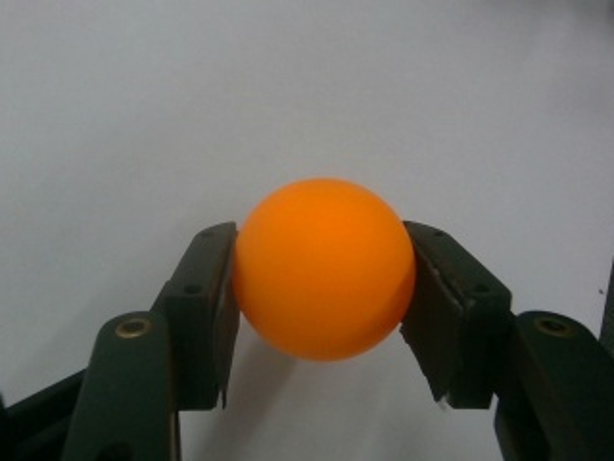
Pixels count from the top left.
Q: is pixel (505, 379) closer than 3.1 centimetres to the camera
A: no
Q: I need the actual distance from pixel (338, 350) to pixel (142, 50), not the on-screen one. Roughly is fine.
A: 18 centimetres
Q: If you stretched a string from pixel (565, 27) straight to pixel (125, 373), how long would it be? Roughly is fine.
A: 34 centimetres
